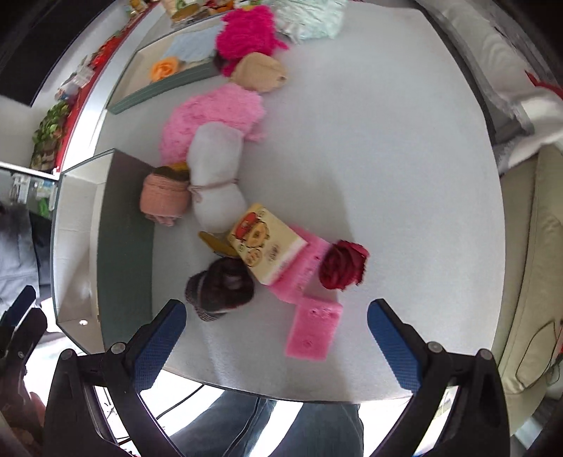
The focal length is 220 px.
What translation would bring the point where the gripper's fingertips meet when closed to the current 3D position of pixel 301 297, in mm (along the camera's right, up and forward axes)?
(24, -20, 80)

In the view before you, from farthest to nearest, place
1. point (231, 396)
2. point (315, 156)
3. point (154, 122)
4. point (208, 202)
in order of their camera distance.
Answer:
point (231, 396) → point (154, 122) → point (315, 156) → point (208, 202)

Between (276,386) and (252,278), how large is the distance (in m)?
0.146

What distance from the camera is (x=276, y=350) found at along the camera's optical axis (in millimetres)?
233

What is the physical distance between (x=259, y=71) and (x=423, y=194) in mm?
258

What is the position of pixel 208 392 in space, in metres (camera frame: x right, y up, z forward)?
(-0.331, -0.743, 0.829)

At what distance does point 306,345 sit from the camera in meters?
0.207

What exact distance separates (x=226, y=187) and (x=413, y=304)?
9.73 inches

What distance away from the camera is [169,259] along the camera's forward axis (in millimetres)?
265

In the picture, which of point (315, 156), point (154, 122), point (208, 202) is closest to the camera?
point (208, 202)

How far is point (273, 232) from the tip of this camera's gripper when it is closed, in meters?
0.084

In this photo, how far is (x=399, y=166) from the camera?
0.221 metres

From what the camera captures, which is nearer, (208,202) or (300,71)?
(208,202)

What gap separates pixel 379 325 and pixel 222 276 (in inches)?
6.21

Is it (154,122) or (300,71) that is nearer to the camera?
(300,71)

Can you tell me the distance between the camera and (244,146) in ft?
0.840

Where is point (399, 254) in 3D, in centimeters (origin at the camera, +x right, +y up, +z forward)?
(14.0, -1.6, 21.7)

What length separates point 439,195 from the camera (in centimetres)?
21.0

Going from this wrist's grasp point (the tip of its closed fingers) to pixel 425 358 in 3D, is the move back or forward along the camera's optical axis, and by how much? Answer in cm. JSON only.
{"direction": "back", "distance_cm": 7.3}

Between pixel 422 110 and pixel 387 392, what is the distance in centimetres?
39.3

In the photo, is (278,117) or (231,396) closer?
(278,117)

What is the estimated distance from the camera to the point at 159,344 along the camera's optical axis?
0.251 ft

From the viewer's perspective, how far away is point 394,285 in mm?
216

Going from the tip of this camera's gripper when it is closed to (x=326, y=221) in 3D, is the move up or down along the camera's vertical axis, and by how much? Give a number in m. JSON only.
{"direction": "up", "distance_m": 0.056}

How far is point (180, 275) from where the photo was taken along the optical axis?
260mm

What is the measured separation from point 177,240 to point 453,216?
0.359m

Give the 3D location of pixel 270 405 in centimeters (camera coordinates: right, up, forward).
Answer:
(-1.4, -40.1, 41.1)
